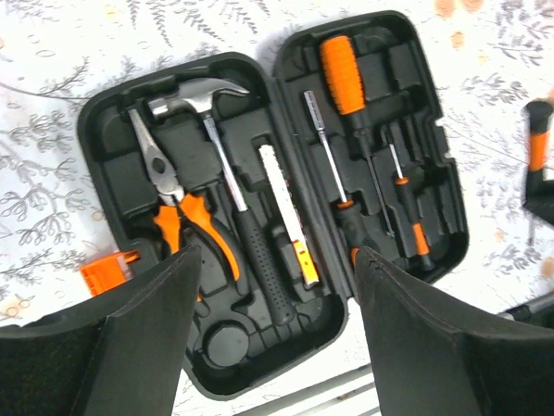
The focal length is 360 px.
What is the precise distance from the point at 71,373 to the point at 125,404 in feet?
0.09

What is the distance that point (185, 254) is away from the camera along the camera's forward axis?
0.13 meters

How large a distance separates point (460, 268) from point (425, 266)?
0.08 metres

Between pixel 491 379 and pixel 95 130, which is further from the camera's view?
pixel 95 130

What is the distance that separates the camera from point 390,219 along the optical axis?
33.5cm

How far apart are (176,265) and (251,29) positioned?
9.79 inches

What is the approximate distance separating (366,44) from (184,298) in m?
0.29

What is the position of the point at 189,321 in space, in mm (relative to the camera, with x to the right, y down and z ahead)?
(-32, 41, 131)

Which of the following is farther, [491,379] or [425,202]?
[425,202]

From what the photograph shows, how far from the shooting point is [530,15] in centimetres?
40.5

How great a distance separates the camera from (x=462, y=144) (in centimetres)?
38.6

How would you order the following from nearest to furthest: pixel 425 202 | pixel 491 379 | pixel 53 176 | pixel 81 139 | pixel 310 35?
pixel 491 379, pixel 81 139, pixel 53 176, pixel 310 35, pixel 425 202

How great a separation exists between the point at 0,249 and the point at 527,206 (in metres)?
0.37

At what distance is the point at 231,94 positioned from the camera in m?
0.28

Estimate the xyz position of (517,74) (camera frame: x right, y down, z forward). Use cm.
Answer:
(27.9, -15.5, 40.5)

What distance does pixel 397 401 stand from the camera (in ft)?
0.31

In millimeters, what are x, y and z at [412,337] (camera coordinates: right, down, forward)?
(32, 31, 84)

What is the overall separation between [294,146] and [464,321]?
0.23 metres

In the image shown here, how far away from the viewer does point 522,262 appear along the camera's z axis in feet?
1.42

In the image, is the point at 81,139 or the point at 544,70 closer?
the point at 81,139

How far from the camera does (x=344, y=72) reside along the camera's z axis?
11.66 inches

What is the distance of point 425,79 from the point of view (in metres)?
0.33

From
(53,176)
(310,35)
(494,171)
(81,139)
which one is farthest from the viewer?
(494,171)
